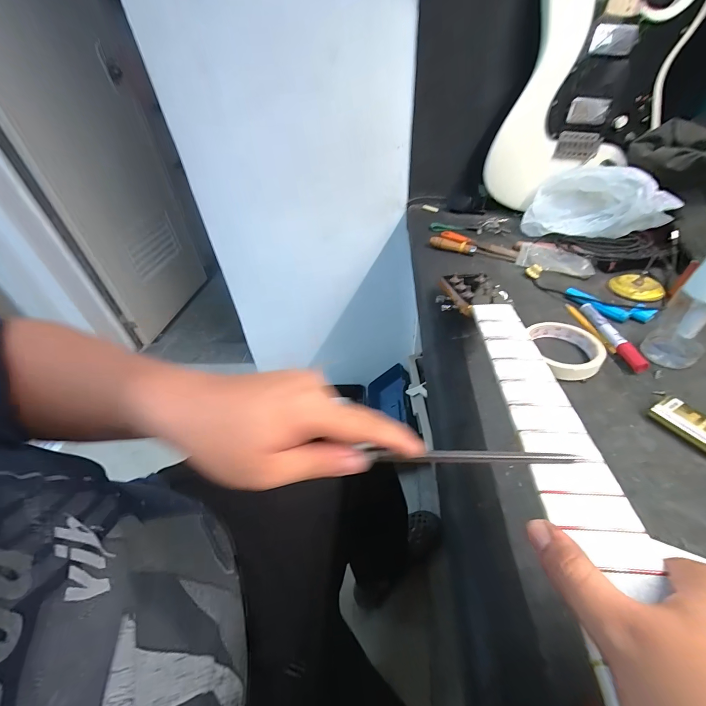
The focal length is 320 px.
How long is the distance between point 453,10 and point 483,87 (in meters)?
0.158

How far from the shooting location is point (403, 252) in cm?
96.5

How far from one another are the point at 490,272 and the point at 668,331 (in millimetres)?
268

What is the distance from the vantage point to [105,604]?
21.2cm

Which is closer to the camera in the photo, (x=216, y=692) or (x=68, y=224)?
(x=216, y=692)

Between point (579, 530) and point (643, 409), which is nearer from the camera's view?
point (579, 530)

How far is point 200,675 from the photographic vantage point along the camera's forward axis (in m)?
0.256

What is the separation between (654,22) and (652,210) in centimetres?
33.4

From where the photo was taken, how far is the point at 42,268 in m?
1.160

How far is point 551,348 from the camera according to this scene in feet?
1.484

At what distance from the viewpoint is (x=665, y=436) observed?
332 millimetres

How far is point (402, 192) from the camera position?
35.88 inches

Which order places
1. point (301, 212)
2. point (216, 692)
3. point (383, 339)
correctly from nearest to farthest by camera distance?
point (216, 692) → point (383, 339) → point (301, 212)

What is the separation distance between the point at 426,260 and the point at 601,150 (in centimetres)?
41.6

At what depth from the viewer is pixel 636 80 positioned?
600 mm

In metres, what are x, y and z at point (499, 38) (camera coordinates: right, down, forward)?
(0.303, -0.649, 0.668)

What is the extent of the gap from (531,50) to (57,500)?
99.9 cm

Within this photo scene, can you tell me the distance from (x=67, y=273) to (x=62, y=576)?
140.7 centimetres

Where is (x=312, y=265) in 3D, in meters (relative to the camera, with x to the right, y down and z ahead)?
(-0.226, -0.487, 1.800)

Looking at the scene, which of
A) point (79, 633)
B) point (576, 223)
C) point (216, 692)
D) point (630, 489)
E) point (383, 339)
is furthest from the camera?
point (383, 339)

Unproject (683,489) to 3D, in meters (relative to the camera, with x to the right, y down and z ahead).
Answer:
(0.300, 0.124, 0.294)

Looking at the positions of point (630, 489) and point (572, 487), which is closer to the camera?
point (572, 487)

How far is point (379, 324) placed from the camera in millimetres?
1167
